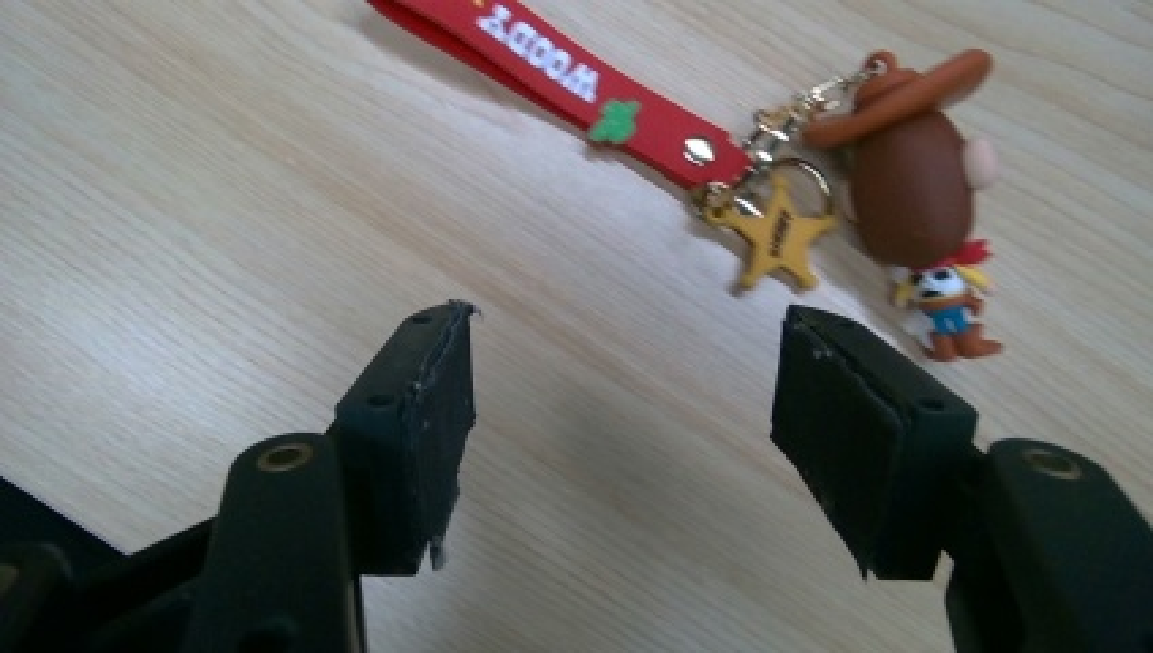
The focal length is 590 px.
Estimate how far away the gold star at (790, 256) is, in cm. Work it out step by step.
Actual span ≈ 2.4 cm
Edges: (760, 204), (808, 286)
Span in pixels = √((808 - 760)² + (286 - 204)²) = 95 px
Distance from the camera = focal length × actual span / span in pixels = 590 × 2.4 / 95 = 14.9 cm
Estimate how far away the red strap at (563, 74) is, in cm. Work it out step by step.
Actual span ≈ 1.7 cm
Edges: (544, 107), (580, 46)
Span in pixels = √((580 - 544)² + (107 - 46)²) = 71 px
Distance from the camera = focal length × actual span / span in pixels = 590 × 1.7 / 71 = 14.1 cm
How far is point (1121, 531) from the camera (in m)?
0.06
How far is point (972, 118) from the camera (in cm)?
16.4
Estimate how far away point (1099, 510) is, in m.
0.06
